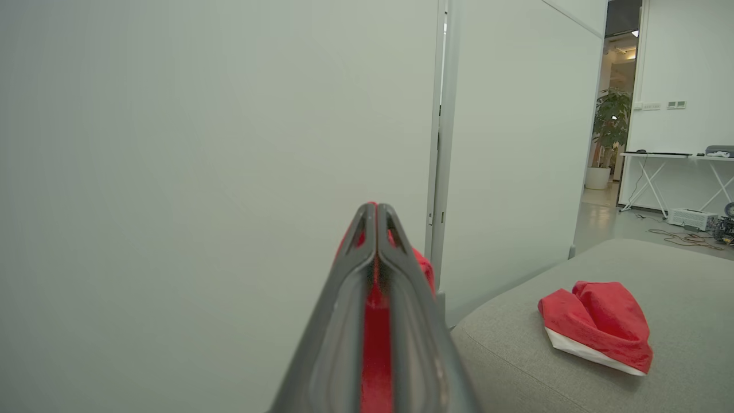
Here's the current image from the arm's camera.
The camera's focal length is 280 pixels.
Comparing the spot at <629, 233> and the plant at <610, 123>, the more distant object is the plant at <610, 123>.
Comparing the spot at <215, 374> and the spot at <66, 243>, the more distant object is the spot at <215, 374>.
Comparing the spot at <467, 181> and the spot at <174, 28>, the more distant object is the spot at <467, 181>.
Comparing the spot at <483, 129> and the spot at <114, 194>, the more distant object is the spot at <483, 129>.
